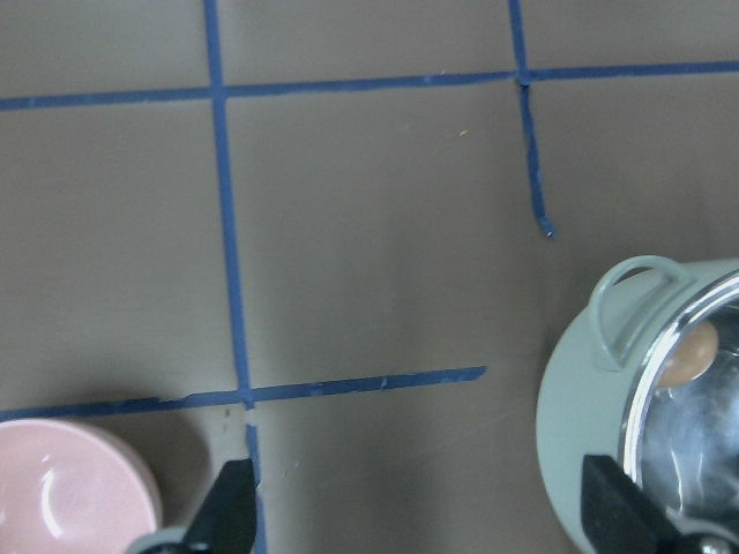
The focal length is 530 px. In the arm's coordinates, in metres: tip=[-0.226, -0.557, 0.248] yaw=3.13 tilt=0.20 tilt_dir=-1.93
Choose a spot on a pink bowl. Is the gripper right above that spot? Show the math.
Pink bowl: at (77, 491)
Where the gripper would land: (367, 379)
Error right in the image: about -0.211 m
Error up in the image: about -0.076 m
Image right, in the arm's axes = (cos(yaw), sin(yaw)) = (cos(3.13), sin(3.13)) = (-1.000, 0.012)
Image up, in the arm's axes = (-sin(yaw), cos(yaw)) = (-0.012, -1.000)
Move = error right * image right + error up * image up = -0.211 * (-1.000, 0.012) + (-0.076) * (-0.012, -1.000) = (0.212, 0.073) m
Goal = tip + move = (-0.226, -0.557) + (0.212, 0.073) = (-0.014, -0.484) m
Length of the move = sqrt(0.212^2 + 0.073^2) = 0.224 m
Lined up (within 0.02 m)? 0.224 >= 0.02, so no
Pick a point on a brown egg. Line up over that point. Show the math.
Brown egg: at (694, 357)
Where the gripper would land: (367, 379)
Error right in the image: about 0.214 m
Error up in the image: about 0.019 m
Image right, in the arm's axes = (cos(yaw), sin(yaw)) = (cos(3.13), sin(3.13)) = (-1.000, 0.012)
Image up, in the arm's axes = (-sin(yaw), cos(yaw)) = (-0.012, -1.000)
Move = error right * image right + error up * image up = 0.214 * (-1.000, 0.012) + 0.019 * (-0.012, -1.000) = (-0.214, -0.016) m
Goal = tip + move = (-0.226, -0.557) + (-0.214, -0.016) = (-0.440, -0.573) m
Length of the move = sqrt((-0.214)^2 + (-0.016)^2) = 0.215 m
Lined up to begin with (within 0.02 m)? 0.215 >= 0.02, so no
